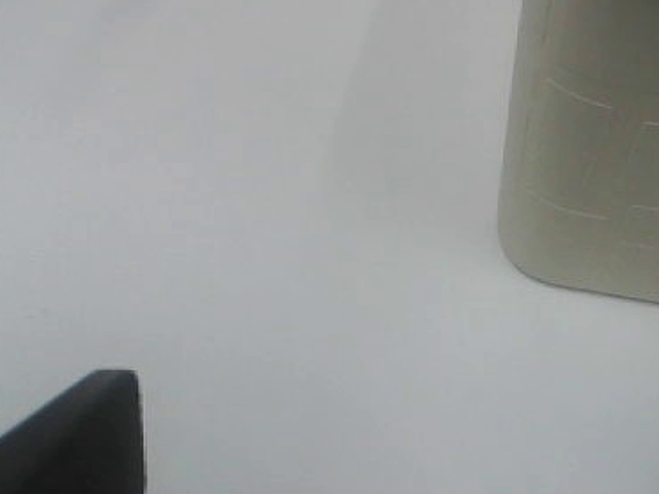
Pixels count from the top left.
The point at (6, 266) is how far from the camera?
1: 8.6 inches 2: 35.9 inches 3: 73.3 inches 4: 17.5 inches
4

quick q: the point at (452, 36) farther from cam than the point at (252, 362)?
1: No 2: Yes
2

How far off is the point at (179, 287) from whoever took this picture?
1: 17.1 inches 2: 9.0 inches
1

